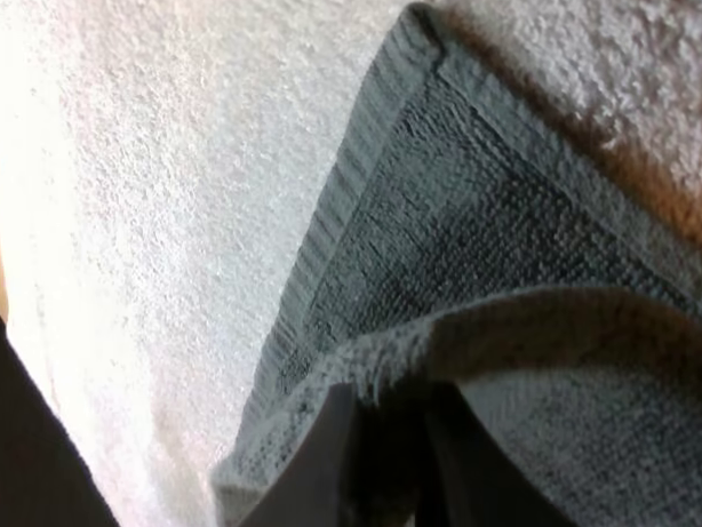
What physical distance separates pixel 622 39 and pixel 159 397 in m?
0.36

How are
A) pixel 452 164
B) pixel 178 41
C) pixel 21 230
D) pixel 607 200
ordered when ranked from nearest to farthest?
1. pixel 607 200
2. pixel 452 164
3. pixel 178 41
4. pixel 21 230

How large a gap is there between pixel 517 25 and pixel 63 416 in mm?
663

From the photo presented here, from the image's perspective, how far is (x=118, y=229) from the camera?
37.1 centimetres

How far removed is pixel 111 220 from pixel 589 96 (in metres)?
0.29

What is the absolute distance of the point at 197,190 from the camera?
0.927 ft

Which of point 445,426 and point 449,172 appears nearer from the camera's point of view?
point 445,426

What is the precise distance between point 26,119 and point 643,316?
0.39 m

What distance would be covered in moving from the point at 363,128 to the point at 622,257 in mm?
80

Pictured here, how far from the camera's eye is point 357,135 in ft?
0.64

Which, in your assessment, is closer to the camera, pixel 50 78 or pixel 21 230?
pixel 50 78

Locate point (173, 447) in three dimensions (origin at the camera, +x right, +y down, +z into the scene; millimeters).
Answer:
(-113, 117, 444)

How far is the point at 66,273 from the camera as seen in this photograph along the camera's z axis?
0.48 metres

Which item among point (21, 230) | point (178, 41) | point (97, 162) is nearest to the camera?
point (178, 41)

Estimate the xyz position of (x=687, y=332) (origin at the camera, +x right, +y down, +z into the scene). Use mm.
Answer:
(67, 14, 138)

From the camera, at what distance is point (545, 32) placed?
13.8cm

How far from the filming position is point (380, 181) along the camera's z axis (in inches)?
7.64

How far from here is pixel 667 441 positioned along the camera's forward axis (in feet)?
0.49

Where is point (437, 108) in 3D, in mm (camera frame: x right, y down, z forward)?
(21, -37, 168)

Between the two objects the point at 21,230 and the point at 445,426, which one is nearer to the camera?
the point at 445,426

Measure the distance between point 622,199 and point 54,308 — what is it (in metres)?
0.50

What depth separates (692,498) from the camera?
0.492 feet

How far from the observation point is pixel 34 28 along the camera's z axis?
35.4cm
